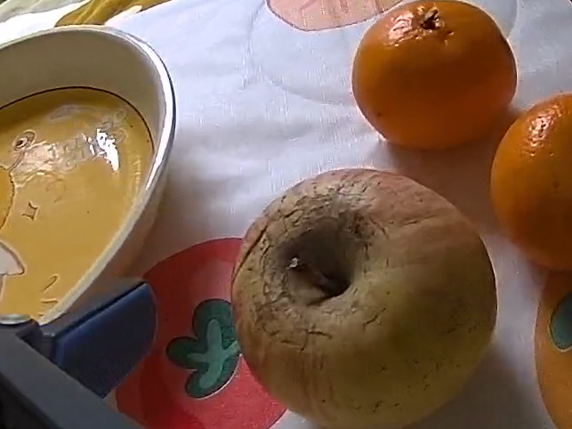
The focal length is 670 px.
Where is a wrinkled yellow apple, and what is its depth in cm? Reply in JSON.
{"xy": [365, 300], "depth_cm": 16.0}
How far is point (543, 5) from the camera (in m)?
0.31
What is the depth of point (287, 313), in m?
0.17
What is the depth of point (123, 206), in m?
0.26
